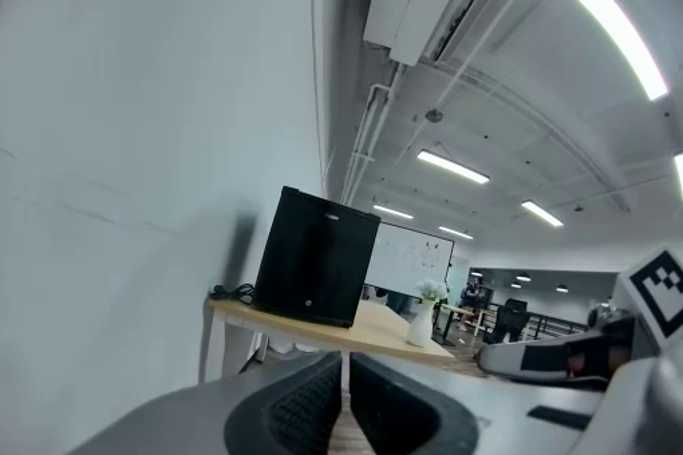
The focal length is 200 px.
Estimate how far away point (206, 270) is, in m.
0.672
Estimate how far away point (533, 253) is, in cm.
422.5
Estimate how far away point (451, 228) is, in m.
5.001
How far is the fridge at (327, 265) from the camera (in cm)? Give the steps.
True size ≈ 41.9 cm
Edges: (266, 245), (365, 278)
Apparent size = √((365 - 266)² + (278 - 245)²) = 104 px
Distance from the camera = focal length × true size / apparent size = 200 × 41.9 / 104 = 80.6 cm
